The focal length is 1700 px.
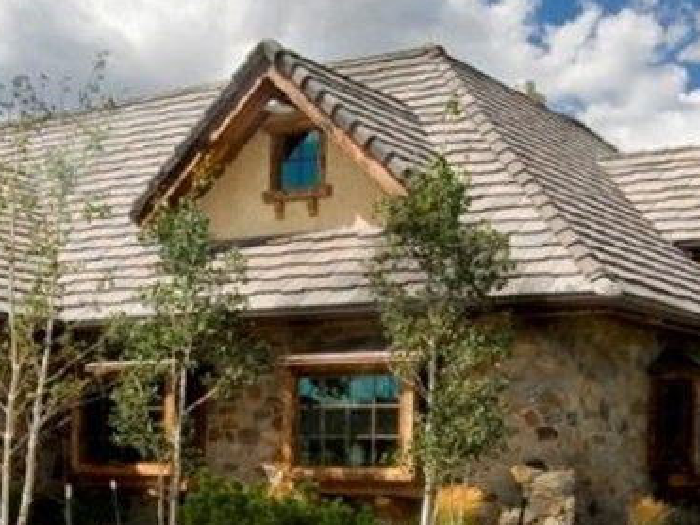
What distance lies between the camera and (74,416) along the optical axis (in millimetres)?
22631

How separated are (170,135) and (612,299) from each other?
1126cm

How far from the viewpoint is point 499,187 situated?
2143cm

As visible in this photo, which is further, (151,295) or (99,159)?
(99,159)

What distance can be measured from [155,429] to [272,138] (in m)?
4.27

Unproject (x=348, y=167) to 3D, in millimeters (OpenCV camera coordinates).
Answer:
(-29, -1236, 22106)

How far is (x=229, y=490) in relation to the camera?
1442 centimetres

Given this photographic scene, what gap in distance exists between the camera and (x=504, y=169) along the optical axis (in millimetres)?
21846

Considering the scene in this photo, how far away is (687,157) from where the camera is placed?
25.7m

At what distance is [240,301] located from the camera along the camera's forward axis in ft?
65.5

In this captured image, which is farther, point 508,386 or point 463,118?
point 463,118

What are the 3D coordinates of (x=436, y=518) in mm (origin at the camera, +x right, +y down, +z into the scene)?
(948, 2803, 18677)

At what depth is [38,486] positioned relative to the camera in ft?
76.1

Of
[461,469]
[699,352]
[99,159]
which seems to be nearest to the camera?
[461,469]

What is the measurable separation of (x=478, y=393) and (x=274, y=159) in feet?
20.6

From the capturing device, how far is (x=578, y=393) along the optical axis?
1935 centimetres

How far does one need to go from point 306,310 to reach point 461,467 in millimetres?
3181

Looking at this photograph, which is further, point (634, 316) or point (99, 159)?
point (99, 159)

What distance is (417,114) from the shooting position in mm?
24248

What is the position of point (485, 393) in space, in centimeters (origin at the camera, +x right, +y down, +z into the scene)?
(139, 135, 1754)

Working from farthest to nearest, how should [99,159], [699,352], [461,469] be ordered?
[99,159], [699,352], [461,469]

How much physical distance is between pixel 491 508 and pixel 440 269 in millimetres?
2987

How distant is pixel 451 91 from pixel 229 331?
6.29 meters
